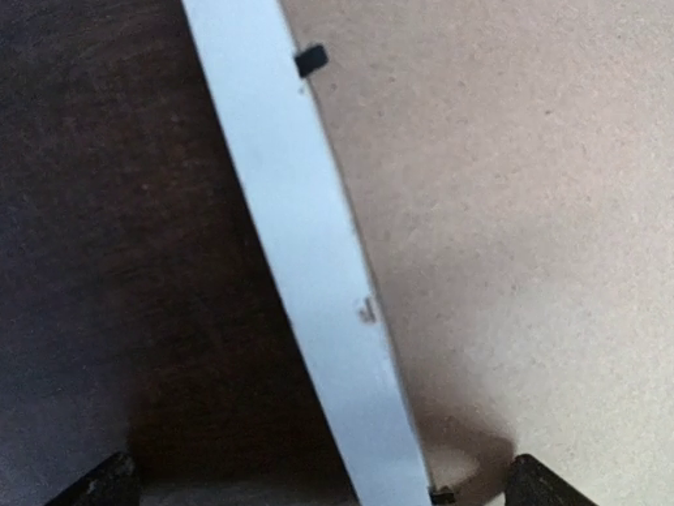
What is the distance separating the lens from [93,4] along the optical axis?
0.07m

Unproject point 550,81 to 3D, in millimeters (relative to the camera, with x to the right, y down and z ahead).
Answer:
(48, -38, 86)

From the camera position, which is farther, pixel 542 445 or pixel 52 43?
pixel 542 445

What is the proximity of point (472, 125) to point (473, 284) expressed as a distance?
3.3 cm

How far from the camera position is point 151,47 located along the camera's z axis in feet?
0.26

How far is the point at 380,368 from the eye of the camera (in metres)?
0.08

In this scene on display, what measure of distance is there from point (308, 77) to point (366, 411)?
6.6cm

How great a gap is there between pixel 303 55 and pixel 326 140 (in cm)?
1.7

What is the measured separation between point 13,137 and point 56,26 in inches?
1.04

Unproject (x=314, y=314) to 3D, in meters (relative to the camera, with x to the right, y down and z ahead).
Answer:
(-0.004, 0.011, 0.080)

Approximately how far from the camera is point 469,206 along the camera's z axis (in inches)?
3.45

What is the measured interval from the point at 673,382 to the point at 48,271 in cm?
17.5

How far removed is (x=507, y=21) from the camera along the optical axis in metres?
0.08

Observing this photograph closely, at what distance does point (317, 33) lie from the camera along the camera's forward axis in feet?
0.26

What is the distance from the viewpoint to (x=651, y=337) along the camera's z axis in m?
0.10

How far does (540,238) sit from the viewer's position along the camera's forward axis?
91 mm

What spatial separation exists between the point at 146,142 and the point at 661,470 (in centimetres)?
18.4

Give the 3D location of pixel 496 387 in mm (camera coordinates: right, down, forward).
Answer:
(38, 31, 95)

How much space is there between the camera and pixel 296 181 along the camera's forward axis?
0.07 m

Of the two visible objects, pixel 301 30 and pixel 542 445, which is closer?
pixel 301 30
